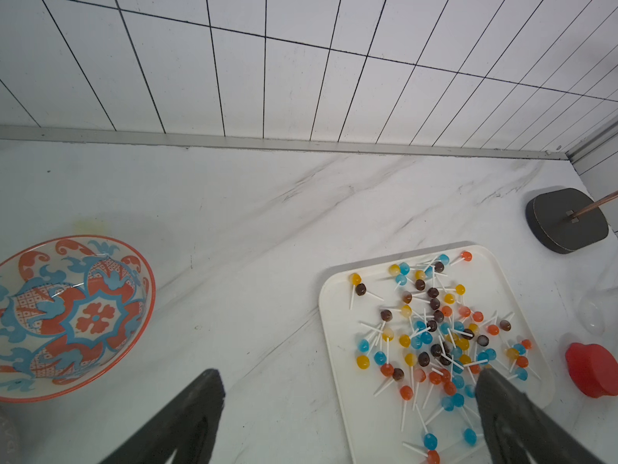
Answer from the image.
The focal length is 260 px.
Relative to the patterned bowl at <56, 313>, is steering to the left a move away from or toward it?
toward
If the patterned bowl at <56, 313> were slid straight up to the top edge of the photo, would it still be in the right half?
no
